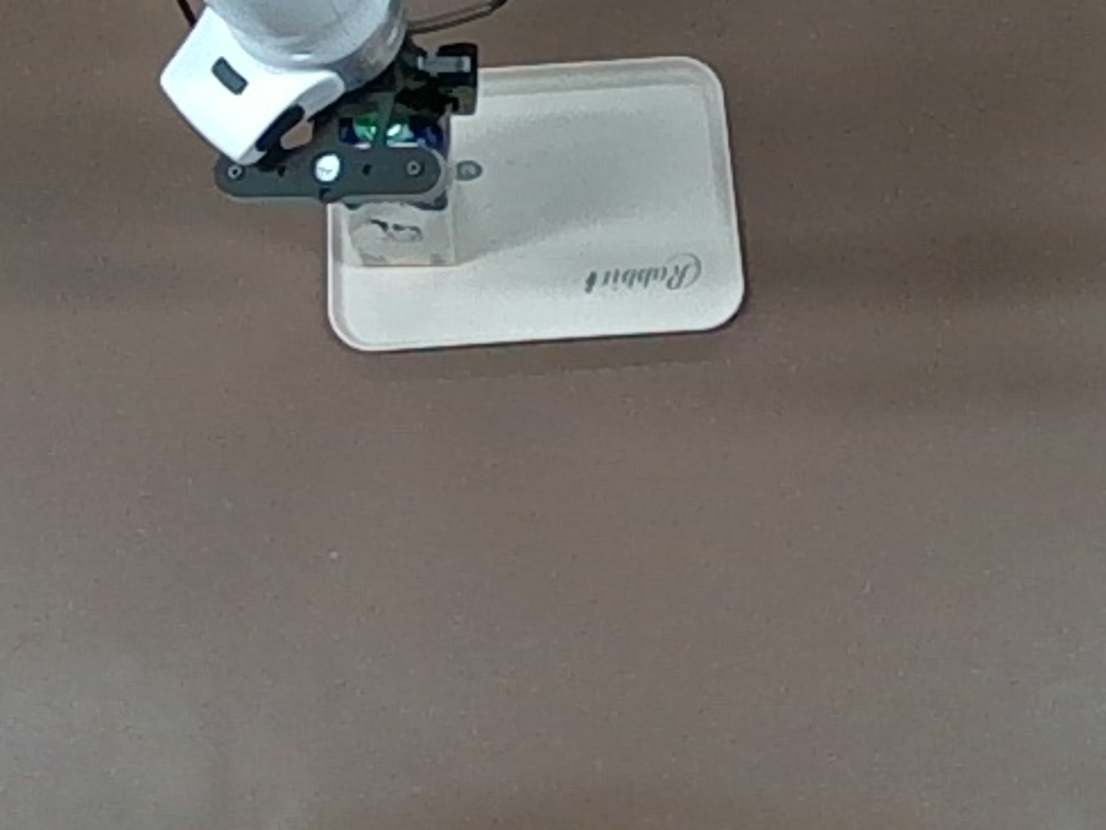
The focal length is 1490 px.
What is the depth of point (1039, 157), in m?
1.132
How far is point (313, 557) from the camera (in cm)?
104.5
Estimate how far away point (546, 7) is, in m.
1.190
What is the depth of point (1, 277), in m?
1.122
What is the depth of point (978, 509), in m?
1.042
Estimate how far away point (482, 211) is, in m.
1.126
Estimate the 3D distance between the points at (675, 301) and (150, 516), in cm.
40.7
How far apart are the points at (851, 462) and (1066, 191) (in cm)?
26.9
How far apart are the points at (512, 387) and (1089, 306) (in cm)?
42.7
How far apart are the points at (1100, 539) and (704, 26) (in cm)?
47.7
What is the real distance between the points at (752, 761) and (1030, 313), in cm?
37.8
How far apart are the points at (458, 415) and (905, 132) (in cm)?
40.4
